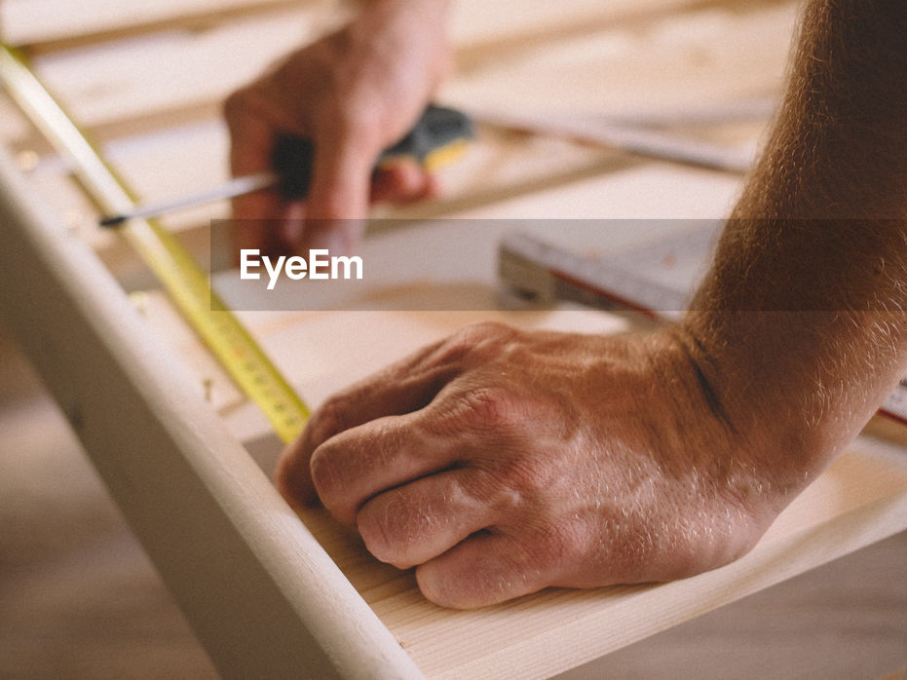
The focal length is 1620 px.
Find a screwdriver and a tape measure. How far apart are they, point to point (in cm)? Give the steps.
Screwdriver: at (300, 152), depth: about 65.3 cm
Tape measure: at (111, 185), depth: about 67.2 cm
Difference across the image: about 8.0 cm
Depth difference = 67.2 - 65.3 = 1.9 cm
Total distance = sqrt(difference across the image^2 + depth difference^2) = sqrt(8.0^2 + 1.9^2) = 8.2 cm
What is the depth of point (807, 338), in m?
0.470
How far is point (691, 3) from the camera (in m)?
0.863
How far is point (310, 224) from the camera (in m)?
0.634
